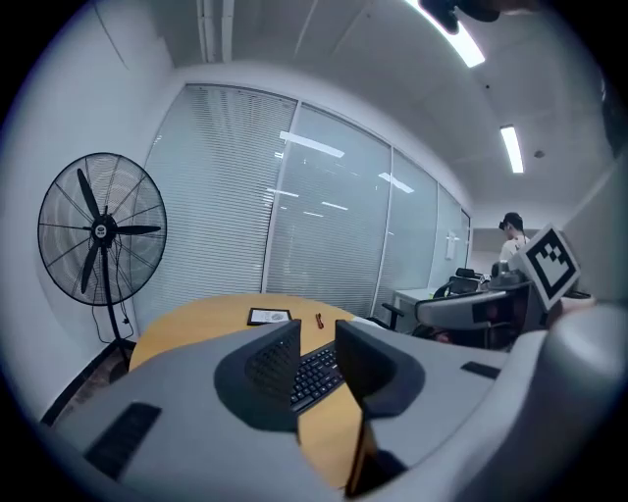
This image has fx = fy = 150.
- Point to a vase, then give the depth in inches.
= Not in frame.
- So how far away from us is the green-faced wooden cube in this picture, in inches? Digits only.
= Not in view.
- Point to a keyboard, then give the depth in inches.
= <319, 373>, 12.8 in
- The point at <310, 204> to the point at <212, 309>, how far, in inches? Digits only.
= 34.8
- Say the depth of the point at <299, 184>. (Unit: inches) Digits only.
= 39.6
